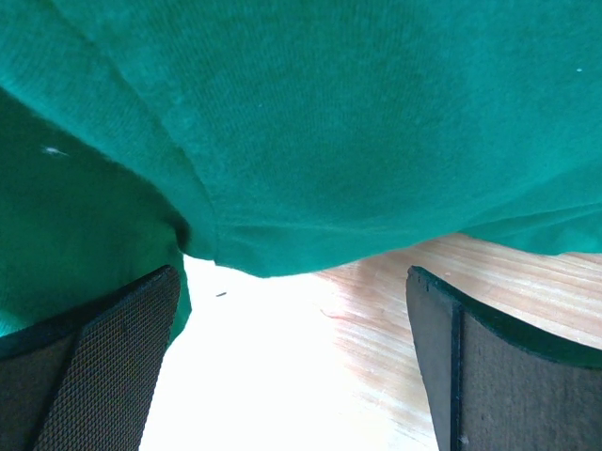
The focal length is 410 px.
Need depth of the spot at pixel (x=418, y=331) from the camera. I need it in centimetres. 13.2 cm
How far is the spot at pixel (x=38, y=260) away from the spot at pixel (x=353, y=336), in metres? 0.236 m
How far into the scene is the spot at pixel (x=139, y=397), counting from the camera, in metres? 0.115 m
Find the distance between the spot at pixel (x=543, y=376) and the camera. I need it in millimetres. 62 mm
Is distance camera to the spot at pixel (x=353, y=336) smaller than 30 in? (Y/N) Y
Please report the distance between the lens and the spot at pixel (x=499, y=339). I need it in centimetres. 7.9 cm
